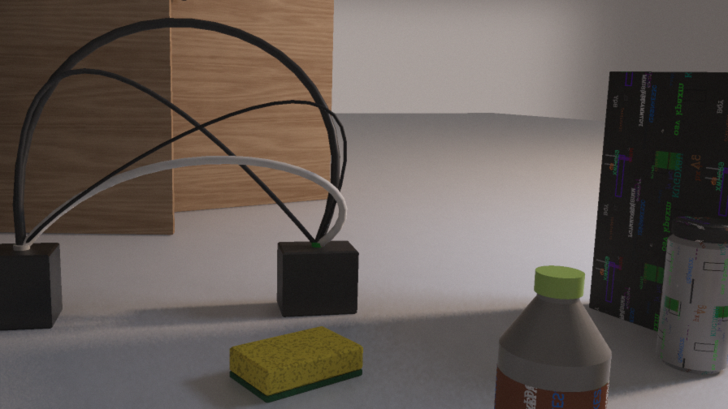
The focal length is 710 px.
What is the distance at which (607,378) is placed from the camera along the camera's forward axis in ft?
1.421

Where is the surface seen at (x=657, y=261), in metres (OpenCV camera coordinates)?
(0.330, 0.064, 0.801)

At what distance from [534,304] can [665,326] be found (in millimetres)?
329

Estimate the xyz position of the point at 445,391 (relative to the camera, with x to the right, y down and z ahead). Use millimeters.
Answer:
(73, 167, 635)

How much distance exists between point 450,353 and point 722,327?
0.260 m

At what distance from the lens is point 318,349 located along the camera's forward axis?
2.123 feet

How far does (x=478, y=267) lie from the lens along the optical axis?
42.03 inches

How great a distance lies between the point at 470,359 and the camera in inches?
27.93

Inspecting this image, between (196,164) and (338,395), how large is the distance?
0.319m

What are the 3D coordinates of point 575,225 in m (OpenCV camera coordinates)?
(0.420, 0.041, 1.415)

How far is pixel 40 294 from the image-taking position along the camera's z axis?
75.0 cm

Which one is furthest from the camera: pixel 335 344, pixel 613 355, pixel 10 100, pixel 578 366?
pixel 10 100

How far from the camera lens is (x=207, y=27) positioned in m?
0.827

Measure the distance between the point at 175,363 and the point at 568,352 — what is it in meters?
0.400

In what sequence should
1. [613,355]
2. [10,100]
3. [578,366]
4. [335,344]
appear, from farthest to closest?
[10,100] > [613,355] > [335,344] > [578,366]

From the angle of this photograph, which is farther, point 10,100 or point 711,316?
point 10,100

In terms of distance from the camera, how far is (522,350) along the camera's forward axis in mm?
429

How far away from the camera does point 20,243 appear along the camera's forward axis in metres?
0.763

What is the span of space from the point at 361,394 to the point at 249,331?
0.630 feet

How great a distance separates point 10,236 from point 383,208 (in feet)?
2.361

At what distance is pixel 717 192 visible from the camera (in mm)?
736

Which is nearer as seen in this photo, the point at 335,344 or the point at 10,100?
the point at 335,344

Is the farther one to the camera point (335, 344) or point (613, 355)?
point (613, 355)
